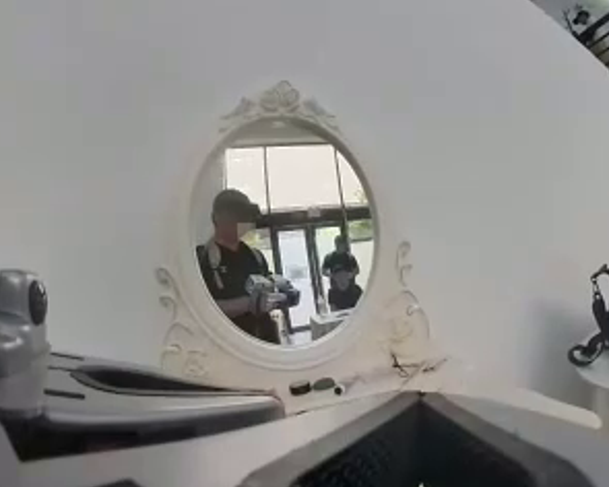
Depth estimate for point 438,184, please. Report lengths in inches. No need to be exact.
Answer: 32 in from the camera.
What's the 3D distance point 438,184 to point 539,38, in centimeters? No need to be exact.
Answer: Roughly 100 cm.
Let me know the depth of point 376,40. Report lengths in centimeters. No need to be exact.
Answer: It's 86 cm away.
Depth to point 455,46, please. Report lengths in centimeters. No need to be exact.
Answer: Roughly 90 cm from the viewpoint.
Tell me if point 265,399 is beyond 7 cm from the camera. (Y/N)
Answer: Y
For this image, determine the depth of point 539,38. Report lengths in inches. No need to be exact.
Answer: 38 in from the camera.
